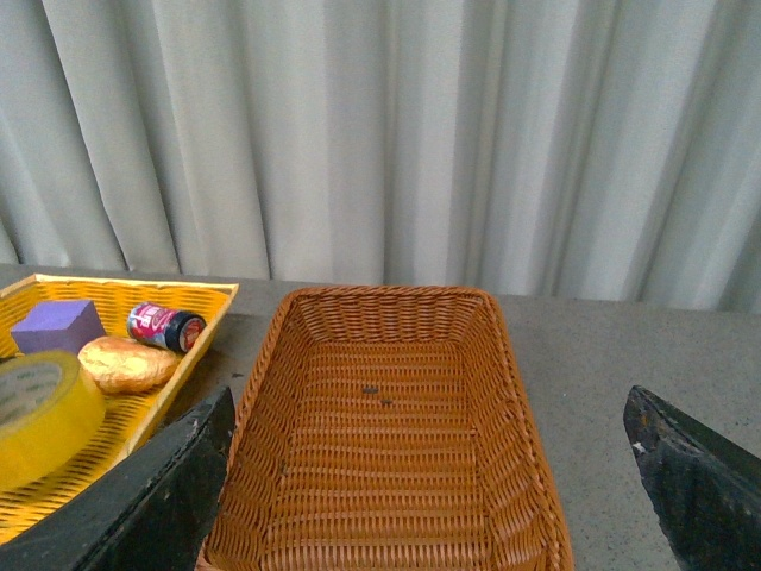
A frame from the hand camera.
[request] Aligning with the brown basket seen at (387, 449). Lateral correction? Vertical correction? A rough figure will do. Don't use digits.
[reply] Four millimetres left and two hundred sixty-seven millimetres down
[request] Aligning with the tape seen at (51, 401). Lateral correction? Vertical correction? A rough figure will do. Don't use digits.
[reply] Two hundred seventy-eight millimetres left and two hundred millimetres down
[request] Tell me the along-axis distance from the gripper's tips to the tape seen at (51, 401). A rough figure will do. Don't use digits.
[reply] Two hundred ten millimetres
